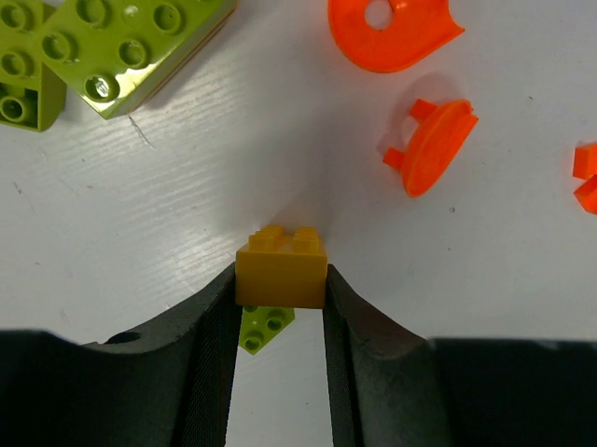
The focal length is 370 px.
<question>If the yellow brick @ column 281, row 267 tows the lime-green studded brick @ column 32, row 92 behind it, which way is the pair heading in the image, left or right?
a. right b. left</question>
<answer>a</answer>
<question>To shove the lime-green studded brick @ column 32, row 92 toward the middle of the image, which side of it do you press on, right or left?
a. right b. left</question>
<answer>b</answer>
